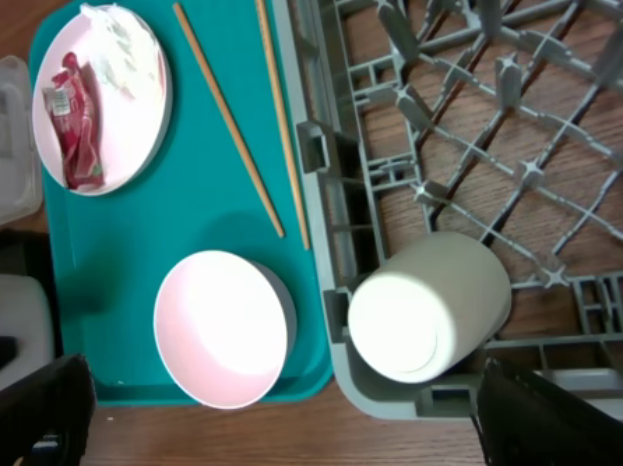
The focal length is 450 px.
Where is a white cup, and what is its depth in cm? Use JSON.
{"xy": [432, 303], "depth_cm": 20.9}
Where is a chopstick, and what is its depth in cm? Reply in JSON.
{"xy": [178, 6], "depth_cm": 42.0}
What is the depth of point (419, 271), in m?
0.220
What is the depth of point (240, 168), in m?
0.391
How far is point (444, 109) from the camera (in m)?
0.317
